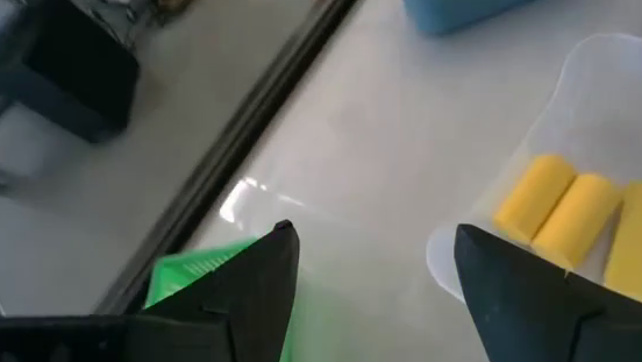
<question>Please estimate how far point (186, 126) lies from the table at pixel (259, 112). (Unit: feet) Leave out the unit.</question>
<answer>6</answer>
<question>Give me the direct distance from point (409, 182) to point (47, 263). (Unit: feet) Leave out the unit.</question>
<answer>7</answer>
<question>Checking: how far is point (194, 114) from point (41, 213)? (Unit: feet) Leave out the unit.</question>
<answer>4</answer>
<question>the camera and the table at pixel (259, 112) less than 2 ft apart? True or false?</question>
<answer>true</answer>
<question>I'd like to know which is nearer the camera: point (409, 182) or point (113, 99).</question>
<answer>point (409, 182)</answer>
